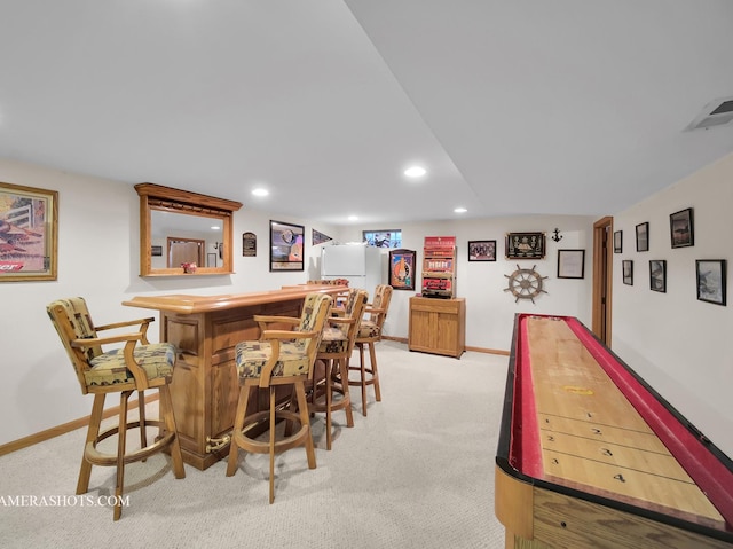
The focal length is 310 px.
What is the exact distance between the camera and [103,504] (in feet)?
6.13

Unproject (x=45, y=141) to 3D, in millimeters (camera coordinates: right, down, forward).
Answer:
(-2071, -857, 2021)

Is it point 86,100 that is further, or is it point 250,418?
point 250,418

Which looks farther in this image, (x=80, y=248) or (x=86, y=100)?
(x=80, y=248)

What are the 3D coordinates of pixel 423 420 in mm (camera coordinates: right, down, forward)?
(530, 1360, 2932)

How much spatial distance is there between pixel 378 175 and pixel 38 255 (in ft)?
9.35

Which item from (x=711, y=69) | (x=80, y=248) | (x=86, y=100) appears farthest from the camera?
(x=80, y=248)

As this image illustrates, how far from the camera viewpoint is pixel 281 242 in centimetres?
498

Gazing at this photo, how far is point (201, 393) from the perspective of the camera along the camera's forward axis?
2.18 meters

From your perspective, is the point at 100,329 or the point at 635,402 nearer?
the point at 635,402

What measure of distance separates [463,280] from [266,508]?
441 centimetres

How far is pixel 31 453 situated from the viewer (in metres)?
2.38

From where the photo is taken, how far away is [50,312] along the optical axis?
1651mm

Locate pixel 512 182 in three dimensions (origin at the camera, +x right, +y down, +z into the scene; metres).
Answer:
(1.13, -0.71, 2.43)

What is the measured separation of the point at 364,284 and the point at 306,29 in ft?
15.1

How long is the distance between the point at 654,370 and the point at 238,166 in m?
3.57

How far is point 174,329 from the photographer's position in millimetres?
2305

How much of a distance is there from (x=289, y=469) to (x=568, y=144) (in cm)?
262

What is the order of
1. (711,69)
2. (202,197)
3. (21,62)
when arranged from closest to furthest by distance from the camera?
(711,69) → (21,62) → (202,197)

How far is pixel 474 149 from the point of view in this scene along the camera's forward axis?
1703 millimetres

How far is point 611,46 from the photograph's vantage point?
33.0 inches

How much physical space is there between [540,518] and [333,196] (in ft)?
11.0

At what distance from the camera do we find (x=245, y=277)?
173 inches
